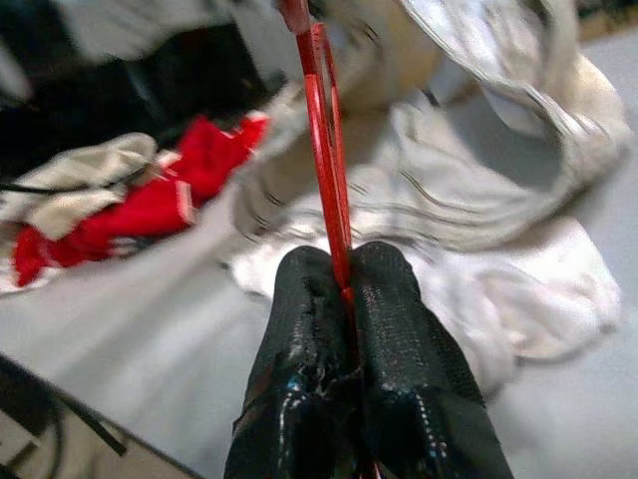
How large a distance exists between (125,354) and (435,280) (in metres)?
0.288

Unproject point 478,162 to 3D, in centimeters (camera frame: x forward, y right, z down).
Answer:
(29.2, 11.6, -5.6)

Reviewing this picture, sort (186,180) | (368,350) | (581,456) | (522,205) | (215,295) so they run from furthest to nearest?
(186,180) → (215,295) → (522,205) → (581,456) → (368,350)

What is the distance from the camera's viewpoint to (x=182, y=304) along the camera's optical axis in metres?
0.398

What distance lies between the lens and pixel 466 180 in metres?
0.289

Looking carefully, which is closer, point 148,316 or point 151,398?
point 151,398

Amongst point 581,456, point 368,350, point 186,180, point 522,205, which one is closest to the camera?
point 368,350

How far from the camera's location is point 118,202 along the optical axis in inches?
22.50

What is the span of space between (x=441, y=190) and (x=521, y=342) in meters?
0.141

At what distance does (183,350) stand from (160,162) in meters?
0.445

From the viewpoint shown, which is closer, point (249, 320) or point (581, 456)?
point (581, 456)

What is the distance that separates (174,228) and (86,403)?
0.271 metres

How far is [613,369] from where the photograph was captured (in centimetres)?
16.1

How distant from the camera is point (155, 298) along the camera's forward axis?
441 mm

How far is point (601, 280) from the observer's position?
0.192 metres

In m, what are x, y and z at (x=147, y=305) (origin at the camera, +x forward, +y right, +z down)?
(0.436, -0.187, 0.073)

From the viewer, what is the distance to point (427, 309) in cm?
6.9

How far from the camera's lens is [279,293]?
75 mm

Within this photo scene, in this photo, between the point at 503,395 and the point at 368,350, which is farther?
the point at 503,395

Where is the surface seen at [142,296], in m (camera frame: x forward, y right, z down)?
(0.459, -0.202, 0.066)

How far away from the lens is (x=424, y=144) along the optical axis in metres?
0.318

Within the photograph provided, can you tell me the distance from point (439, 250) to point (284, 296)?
0.212 meters

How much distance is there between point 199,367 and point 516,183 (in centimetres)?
26.1
